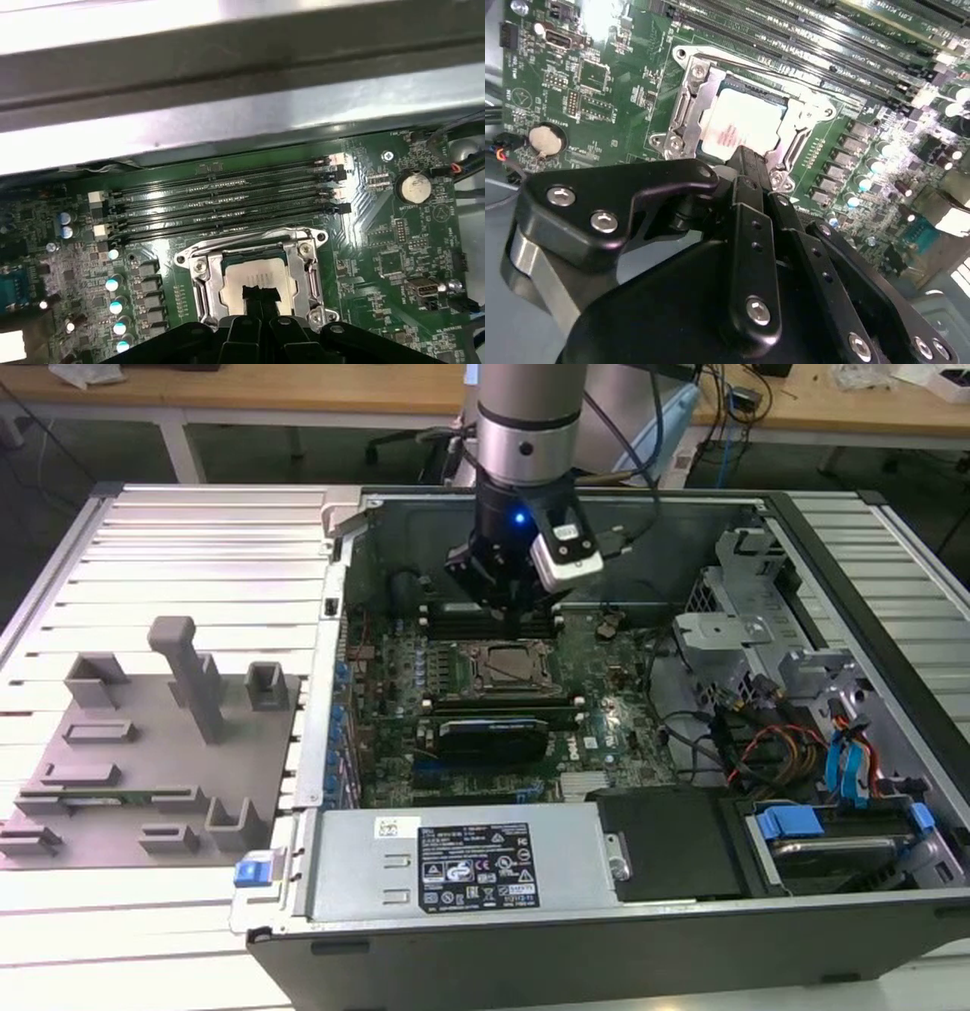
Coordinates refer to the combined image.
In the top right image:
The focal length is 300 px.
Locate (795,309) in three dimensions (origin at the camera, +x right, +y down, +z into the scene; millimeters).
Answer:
(18, 33, 77)

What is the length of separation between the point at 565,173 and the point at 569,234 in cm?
2.0

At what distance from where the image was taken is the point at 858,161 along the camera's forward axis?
0.202m

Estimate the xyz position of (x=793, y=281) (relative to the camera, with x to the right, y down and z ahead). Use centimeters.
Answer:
(1.9, 3.0, 8.7)

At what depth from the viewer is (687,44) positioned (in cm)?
16.9

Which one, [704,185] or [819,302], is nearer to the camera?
[819,302]

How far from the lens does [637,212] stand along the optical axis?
87 mm

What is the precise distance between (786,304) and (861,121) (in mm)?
149

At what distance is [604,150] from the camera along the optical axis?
20.0 centimetres

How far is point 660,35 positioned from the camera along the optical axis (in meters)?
0.167

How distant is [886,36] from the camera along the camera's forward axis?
164 mm

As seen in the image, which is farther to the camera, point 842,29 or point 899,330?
point 842,29

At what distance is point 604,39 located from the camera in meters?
0.168

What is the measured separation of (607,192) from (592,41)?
129mm

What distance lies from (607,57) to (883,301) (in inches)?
7.05

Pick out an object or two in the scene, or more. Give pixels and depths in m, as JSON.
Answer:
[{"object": "cpu", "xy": [742, 122], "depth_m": 0.182}, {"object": "coin battery", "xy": [546, 139], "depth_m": 0.190}]

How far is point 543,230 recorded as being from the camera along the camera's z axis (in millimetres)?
66

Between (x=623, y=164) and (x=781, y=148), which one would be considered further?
(x=781, y=148)
